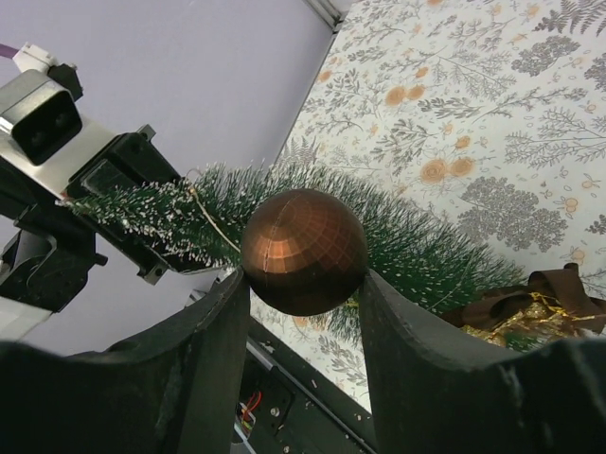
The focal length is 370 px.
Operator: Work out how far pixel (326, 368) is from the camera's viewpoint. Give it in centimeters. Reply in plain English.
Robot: Roughly 54.1 centimetres from the viewpoint.
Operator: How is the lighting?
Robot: The lighting is fairly dim and soft, with the gripper fingers in dark shadow.
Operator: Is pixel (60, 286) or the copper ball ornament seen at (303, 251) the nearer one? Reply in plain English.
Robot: The copper ball ornament seen at (303, 251) is nearer the lens.
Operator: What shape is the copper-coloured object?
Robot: It is round, like a ball.
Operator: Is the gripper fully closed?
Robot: No, its fingers are partly open, with a ball between the tips.
